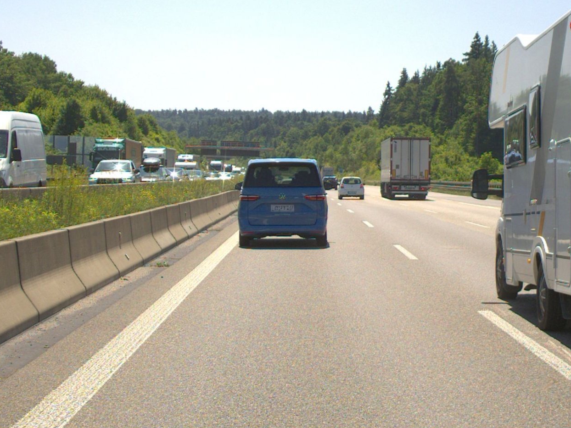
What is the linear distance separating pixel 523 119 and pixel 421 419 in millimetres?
8498

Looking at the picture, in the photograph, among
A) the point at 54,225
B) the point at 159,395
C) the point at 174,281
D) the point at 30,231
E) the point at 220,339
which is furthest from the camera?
the point at 174,281

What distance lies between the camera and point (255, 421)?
9.58m

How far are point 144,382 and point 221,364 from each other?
4.38ft

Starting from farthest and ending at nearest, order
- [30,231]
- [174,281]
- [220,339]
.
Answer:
[174,281] → [30,231] → [220,339]

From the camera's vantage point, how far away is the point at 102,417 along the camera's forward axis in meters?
9.73

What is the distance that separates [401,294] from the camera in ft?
64.1

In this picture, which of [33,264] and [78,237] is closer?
[33,264]

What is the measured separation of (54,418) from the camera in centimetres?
970

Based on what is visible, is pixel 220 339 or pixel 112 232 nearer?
pixel 220 339

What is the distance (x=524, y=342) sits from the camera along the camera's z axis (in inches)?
553

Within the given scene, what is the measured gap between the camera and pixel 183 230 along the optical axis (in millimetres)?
33224

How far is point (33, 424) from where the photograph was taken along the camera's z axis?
944cm

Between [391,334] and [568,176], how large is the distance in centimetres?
218

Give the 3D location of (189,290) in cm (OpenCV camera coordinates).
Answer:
(-120, 95, 1974)

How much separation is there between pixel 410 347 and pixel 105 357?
267 cm

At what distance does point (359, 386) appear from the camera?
11.1 m

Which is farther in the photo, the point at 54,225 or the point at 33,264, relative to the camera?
the point at 54,225

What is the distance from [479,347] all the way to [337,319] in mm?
2766

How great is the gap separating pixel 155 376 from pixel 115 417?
1.88 meters

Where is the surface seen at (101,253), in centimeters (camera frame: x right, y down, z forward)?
(-245, 52, 2101)

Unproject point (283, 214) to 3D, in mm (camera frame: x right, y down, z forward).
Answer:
(-29, 14, 31392)

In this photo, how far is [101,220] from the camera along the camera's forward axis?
21549 mm
